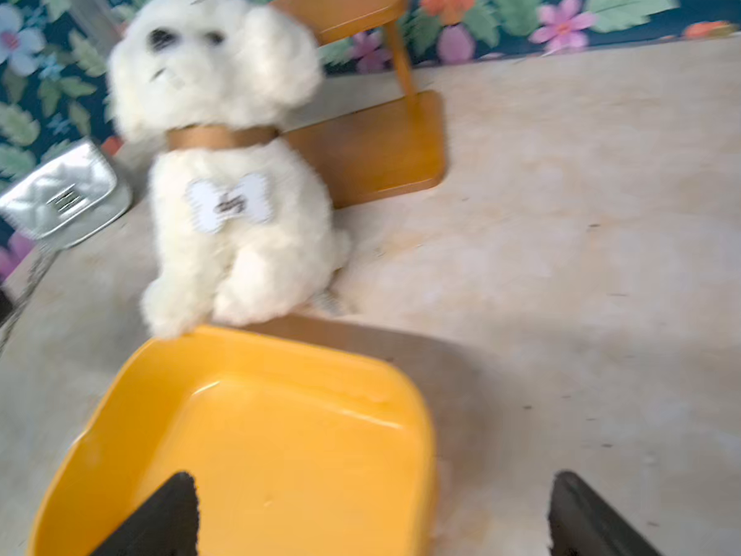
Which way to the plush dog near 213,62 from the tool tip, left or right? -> Left.
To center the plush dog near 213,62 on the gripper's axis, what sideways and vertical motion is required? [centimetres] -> 9.1 cm left / 7.6 cm up.
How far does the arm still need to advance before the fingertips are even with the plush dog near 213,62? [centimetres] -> 23.4 cm.
